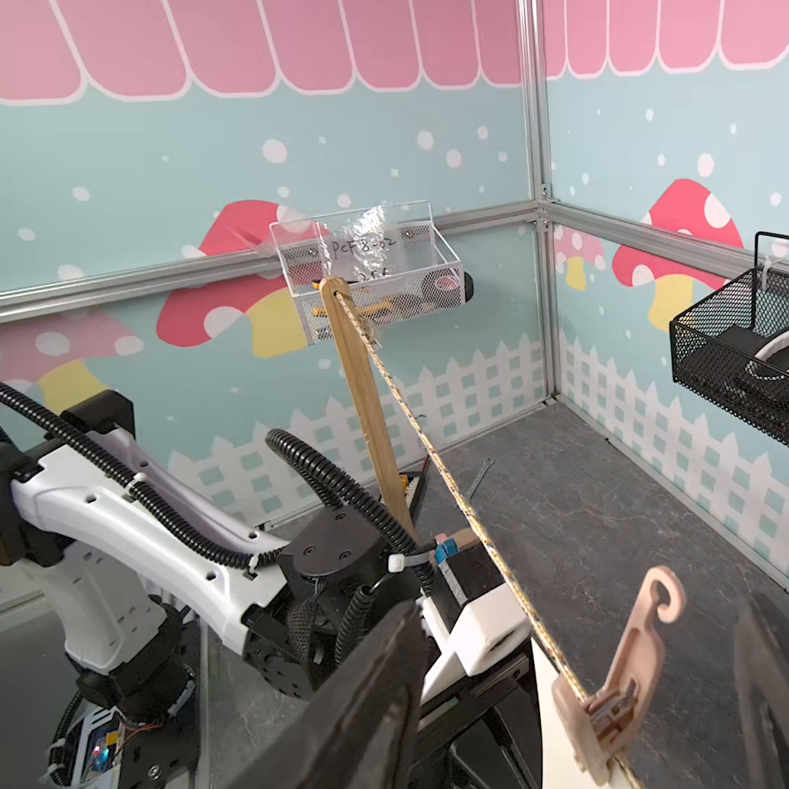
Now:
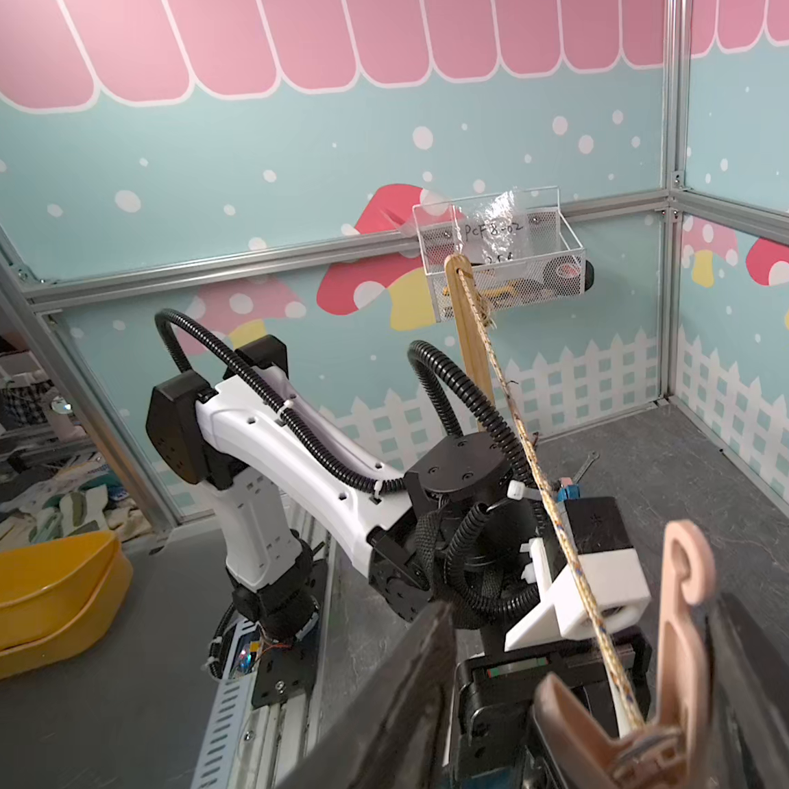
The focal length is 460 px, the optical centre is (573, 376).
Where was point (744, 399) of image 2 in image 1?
[622, 390]
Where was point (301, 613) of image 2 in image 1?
[172, 686]
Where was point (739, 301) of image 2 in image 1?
[610, 302]
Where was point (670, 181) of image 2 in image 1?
[538, 194]
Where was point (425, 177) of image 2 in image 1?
[280, 192]
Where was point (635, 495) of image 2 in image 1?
[532, 493]
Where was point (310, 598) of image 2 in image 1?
[182, 666]
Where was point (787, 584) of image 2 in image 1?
[671, 547]
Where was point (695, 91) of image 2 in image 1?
[553, 110]
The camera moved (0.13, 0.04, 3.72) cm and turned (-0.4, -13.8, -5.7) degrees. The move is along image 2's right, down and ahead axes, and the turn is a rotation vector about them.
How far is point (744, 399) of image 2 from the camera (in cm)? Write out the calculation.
Same point in image 1: (622, 390)
Lens distortion: small
With the camera's turn undone = (622, 390) rotated by (0.4, 13.8, 5.7) degrees = (738, 398)
Parallax in x = 738 - 744 = -6 px, too small to triangulate
Depth by eye ≈ 86.4 cm
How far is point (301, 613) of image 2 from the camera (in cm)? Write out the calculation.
Same point in image 1: (172, 686)
Lens distortion: small, but non-square pixels can throw off triangulation
Depth by eye ≈ 62.0 cm
